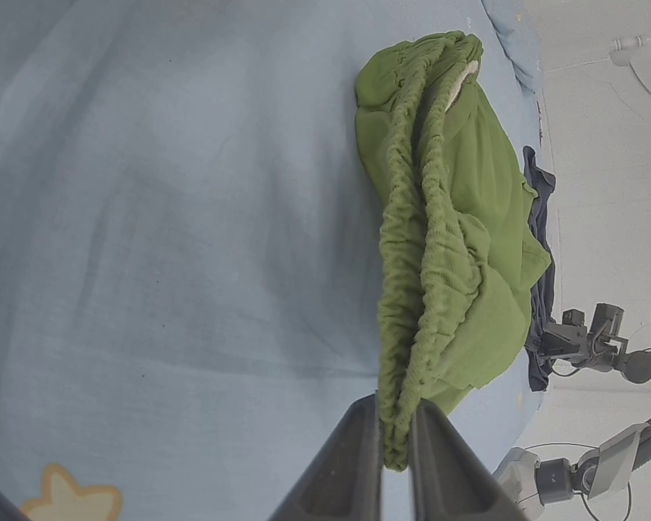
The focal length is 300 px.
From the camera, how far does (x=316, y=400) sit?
137 mm

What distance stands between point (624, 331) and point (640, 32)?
4.426 feet

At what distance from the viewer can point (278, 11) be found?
0.122m

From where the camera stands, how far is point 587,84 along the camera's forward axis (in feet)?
2.592

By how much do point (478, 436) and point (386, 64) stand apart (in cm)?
39.1

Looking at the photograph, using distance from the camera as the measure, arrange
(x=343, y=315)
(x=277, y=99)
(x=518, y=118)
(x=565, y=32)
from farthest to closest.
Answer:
(x=565, y=32)
(x=518, y=118)
(x=343, y=315)
(x=277, y=99)

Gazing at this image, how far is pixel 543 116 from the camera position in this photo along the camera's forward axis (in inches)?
36.35

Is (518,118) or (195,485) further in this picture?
(518,118)

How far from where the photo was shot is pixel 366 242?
167 mm

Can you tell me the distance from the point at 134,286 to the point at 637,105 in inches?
55.60

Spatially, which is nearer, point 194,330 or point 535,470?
point 194,330

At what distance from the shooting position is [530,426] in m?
0.574

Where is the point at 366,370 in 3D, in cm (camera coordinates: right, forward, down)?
(2.1, 16.3, 6.1)

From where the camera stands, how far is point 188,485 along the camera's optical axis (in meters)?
0.092

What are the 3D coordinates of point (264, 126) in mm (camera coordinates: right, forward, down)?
(-28, 122, -56)

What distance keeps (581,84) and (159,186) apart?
4.781 feet

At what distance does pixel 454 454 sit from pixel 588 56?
1577 mm

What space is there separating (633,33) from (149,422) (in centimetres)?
182.7

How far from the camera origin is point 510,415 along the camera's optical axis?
416mm

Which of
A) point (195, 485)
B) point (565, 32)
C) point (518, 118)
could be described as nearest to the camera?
point (195, 485)

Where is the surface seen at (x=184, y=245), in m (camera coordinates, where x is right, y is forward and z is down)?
(-0.048, 0.101, -0.005)

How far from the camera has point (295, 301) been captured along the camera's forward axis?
133mm

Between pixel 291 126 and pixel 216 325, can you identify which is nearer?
pixel 216 325
